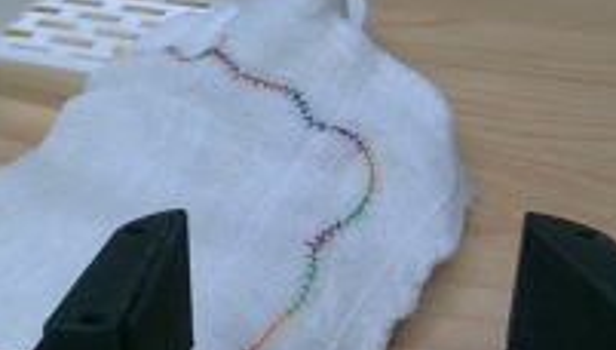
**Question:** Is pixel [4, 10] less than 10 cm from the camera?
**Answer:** No

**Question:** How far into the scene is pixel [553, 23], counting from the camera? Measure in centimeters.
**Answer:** About 25 cm

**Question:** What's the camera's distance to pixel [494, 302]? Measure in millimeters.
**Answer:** About 162 mm

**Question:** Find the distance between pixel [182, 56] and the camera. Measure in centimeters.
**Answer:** About 21 cm

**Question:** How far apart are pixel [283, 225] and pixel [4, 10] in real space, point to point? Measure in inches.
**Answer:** About 7 in

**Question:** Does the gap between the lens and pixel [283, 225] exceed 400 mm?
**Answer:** No

